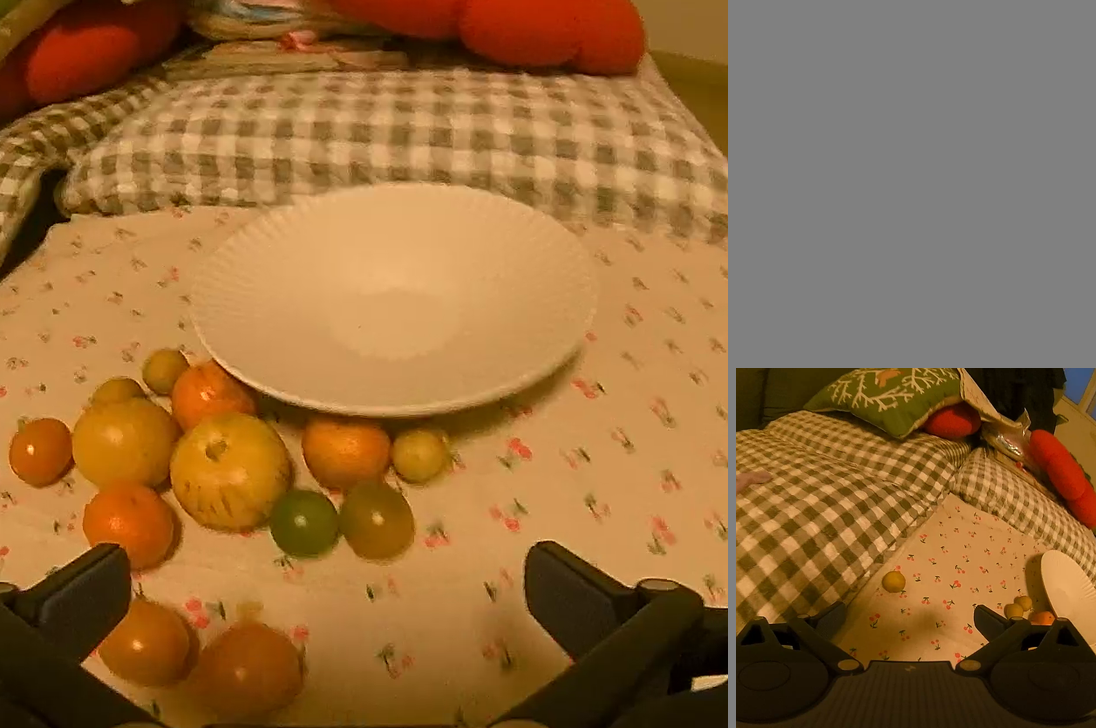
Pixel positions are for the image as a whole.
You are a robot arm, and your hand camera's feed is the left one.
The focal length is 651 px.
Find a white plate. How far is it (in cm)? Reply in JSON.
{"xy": [393, 294], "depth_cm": 37.0}
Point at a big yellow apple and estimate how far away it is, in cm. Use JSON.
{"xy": [230, 468], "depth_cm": 25.3}
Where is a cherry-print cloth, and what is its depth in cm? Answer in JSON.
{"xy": [723, 468], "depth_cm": 26.3}
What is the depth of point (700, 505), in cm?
25.1
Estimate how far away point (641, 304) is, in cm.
35.3
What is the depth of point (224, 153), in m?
0.465
